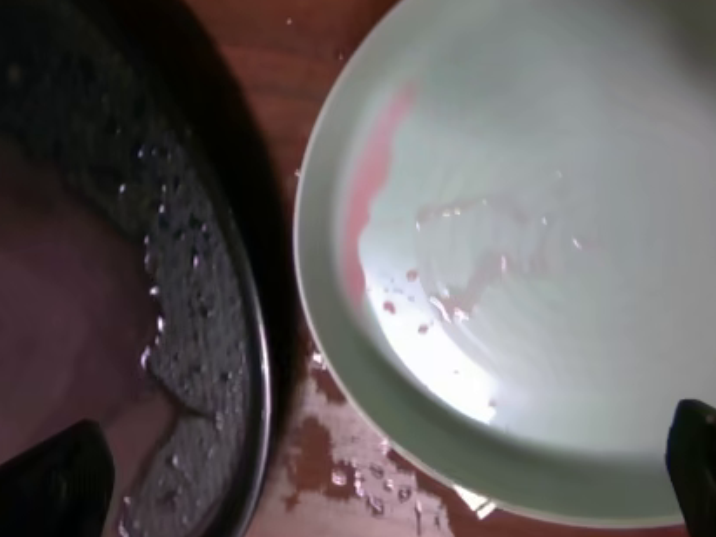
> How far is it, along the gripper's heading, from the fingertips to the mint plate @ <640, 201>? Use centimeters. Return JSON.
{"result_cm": 10.0}
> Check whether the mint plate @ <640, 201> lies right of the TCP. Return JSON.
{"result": true}
